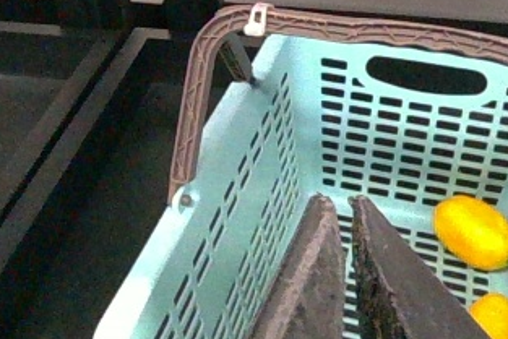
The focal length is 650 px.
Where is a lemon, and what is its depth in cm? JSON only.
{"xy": [471, 227], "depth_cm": 58.8}
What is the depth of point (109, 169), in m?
0.73
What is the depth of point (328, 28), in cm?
38.7
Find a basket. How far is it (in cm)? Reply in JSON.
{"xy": [327, 122], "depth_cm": 63.6}
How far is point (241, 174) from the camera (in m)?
0.49
